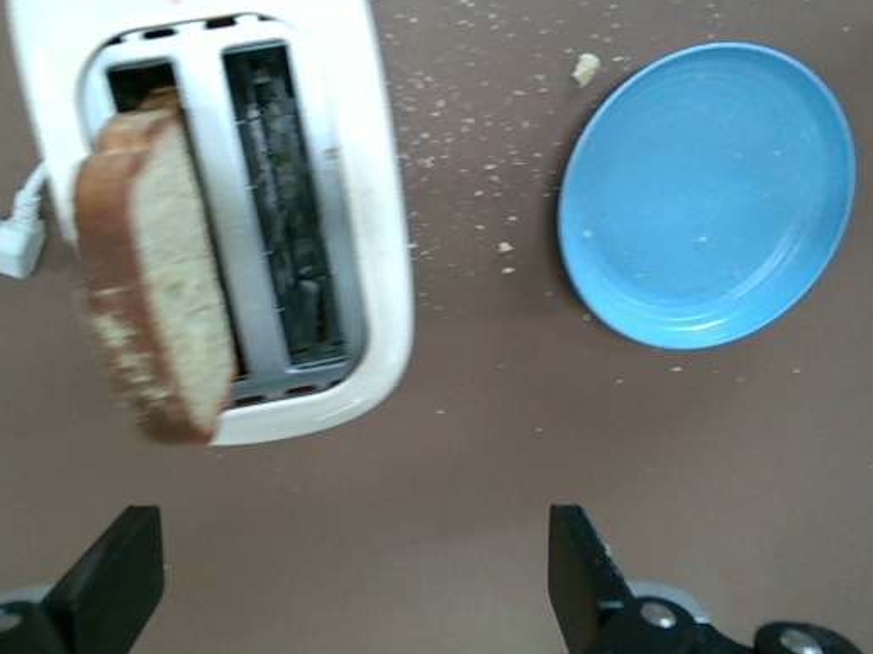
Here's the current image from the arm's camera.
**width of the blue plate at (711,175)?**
19.7 centimeters.

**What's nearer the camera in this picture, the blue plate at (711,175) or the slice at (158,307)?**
The slice.

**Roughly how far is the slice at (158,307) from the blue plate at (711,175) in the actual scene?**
37.3 centimeters.

